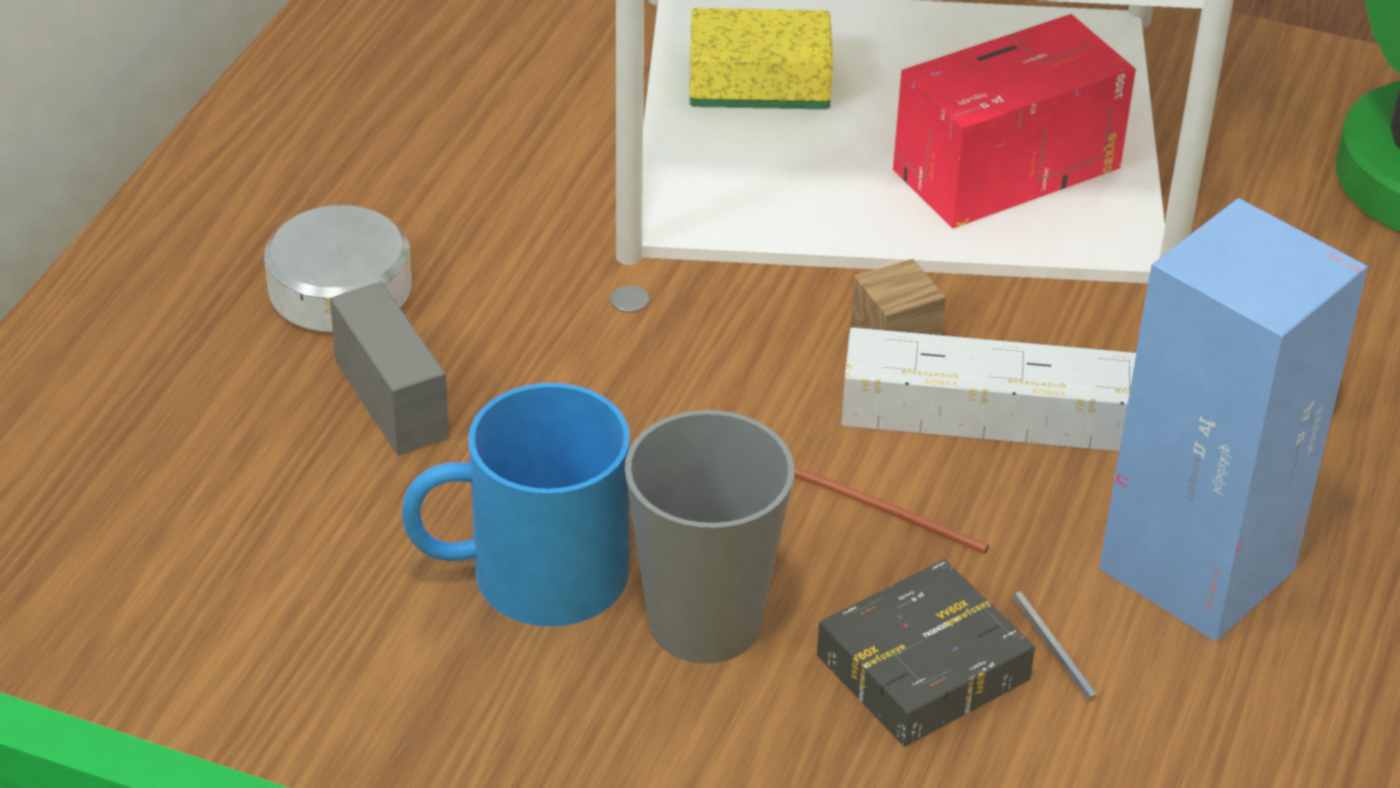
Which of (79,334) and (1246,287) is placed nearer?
(1246,287)

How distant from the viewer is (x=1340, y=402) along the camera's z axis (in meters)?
1.562

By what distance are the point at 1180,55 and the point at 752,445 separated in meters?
0.584

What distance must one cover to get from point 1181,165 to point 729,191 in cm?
28.4

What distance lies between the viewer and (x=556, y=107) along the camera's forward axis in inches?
69.23

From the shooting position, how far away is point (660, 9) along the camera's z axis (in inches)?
71.98

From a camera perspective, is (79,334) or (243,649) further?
(79,334)

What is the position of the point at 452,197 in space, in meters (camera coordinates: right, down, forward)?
(-0.154, -0.122, 1.686)

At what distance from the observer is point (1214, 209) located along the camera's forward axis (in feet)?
5.555

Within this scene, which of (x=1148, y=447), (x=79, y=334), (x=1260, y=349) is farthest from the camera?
(x=79, y=334)

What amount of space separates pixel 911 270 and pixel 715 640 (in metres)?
0.300

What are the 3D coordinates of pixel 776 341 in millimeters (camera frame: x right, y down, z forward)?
(45, -31, 1592)

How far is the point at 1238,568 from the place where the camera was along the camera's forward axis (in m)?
1.390

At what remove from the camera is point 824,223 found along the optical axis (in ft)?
5.448

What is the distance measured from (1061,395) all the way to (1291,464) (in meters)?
0.168

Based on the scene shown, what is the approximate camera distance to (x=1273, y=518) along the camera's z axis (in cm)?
139.3

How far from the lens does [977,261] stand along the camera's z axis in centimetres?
163.6
